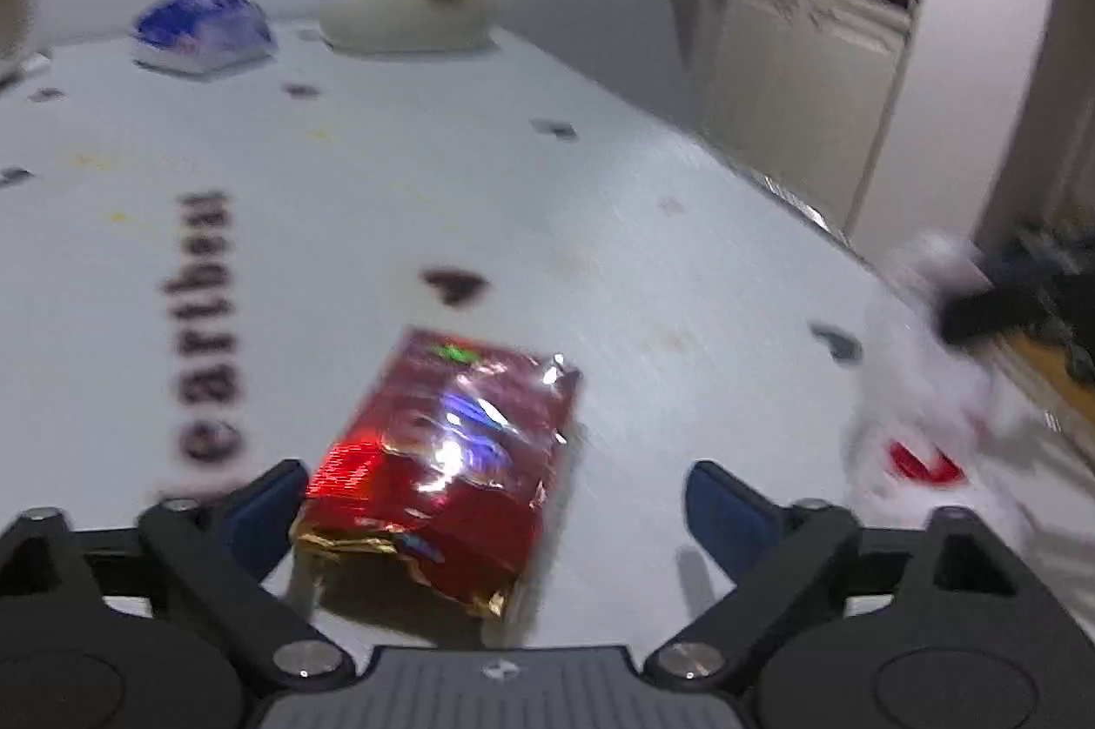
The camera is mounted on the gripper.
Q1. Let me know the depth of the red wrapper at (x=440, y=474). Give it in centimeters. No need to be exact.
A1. About 13 cm.

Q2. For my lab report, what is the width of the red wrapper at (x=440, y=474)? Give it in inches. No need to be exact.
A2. The red wrapper at (x=440, y=474): about 2 in.

